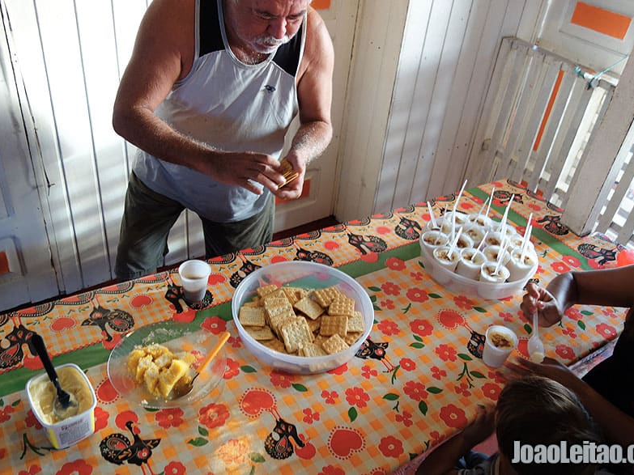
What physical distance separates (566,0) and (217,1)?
6.81 ft

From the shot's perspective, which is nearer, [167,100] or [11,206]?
[167,100]

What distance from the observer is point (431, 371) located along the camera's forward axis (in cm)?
138

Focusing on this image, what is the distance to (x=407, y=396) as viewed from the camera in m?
1.30

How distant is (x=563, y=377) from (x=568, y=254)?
631 millimetres

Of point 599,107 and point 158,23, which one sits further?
point 599,107

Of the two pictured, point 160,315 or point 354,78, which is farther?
point 354,78

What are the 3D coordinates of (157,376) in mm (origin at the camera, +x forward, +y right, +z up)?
(1226, -360, -315)

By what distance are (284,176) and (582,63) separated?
1.98 meters

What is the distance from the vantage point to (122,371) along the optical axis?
1267 millimetres

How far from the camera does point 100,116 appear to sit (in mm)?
2219

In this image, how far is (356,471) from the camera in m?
1.13

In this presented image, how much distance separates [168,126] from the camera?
1.60m

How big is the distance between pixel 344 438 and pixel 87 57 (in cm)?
171

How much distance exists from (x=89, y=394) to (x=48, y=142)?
4.49 ft

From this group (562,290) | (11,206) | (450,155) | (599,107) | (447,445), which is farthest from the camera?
(450,155)

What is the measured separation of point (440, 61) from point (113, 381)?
2.26 meters

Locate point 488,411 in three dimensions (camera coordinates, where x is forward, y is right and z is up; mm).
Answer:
(1299, 417, -422)

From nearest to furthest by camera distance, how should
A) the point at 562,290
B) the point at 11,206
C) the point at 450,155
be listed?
the point at 562,290
the point at 11,206
the point at 450,155

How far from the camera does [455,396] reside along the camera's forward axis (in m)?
1.32

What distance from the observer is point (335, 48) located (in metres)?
2.72

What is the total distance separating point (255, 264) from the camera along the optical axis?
1636mm

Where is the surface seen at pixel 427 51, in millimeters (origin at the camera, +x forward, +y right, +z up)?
(2701, 555, 937)
